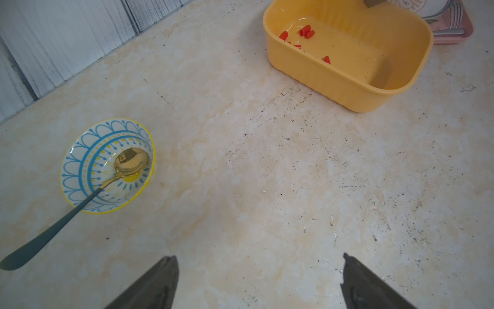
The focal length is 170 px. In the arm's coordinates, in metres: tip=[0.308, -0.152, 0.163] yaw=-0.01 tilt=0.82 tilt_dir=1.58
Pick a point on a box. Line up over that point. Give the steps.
Box: pixel (347, 88)
Where the gripper would land: (254, 241)
Offset right in the picture ≈ 0.145 m
Offset up in the picture ≈ 0.205 m
Picture right, in the arm's axes = (cos(yaw), sin(yaw)) = (cos(-0.01), sin(-0.01)) = (1.000, -0.010)
Picture up, in the arm's axes = (-sin(yaw), cos(yaw)) = (0.010, 1.000)
Move = offset right × picture right + offset up × picture up = 0.145 × (1.000, -0.010) + 0.205 × (0.010, 1.000) = (0.147, 0.204) m
Goal = tip + move = (0.308, -0.152) + (0.147, 0.204) = (0.455, 0.052) m
Length of the move = √(0.147² + 0.204²) = 0.251 m
Lined up before the move (within 0.02 m)? 0.251 ≥ 0.02, so no
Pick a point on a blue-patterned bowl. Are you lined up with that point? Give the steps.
Blue-patterned bowl: pixel (106, 166)
Where the gripper would land: (254, 241)
Offset right in the picture ≈ -0.221 m
Offset up in the picture ≈ 0.099 m
Picture right, in the arm's axes = (cos(yaw), sin(yaw)) = (cos(-0.01), sin(-0.01)) = (1.000, -0.010)
Picture up, in the arm's axes = (-sin(yaw), cos(yaw)) = (0.010, 1.000)
Move = offset right × picture right + offset up × picture up = -0.221 × (1.000, -0.010) + 0.099 × (0.010, 1.000) = (-0.220, 0.101) m
Goal = tip + move = (0.308, -0.152) + (-0.220, 0.101) = (0.088, -0.051) m
Length of the move = √((-0.220)² + 0.101²) = 0.242 m
Lined up (within 0.02 m)? 0.242 ≥ 0.02, so no
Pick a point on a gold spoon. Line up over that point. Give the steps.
Gold spoon: pixel (130, 161)
Where the gripper would land: (254, 241)
Offset right in the picture ≈ -0.179 m
Offset up in the picture ≈ 0.103 m
Picture right, in the arm's axes = (cos(yaw), sin(yaw)) = (cos(-0.01), sin(-0.01)) = (1.000, -0.010)
Picture up, in the arm's axes = (-sin(yaw), cos(yaw)) = (0.010, 1.000)
Move = offset right × picture right + offset up × picture up = -0.179 × (1.000, -0.010) + 0.103 × (0.010, 1.000) = (-0.178, 0.105) m
Goal = tip + move = (0.308, -0.152) + (-0.178, 0.105) = (0.130, -0.047) m
Length of the move = √((-0.178)² + 0.105²) = 0.207 m
Lined up before the move (within 0.02 m)? 0.207 ≥ 0.02, so no
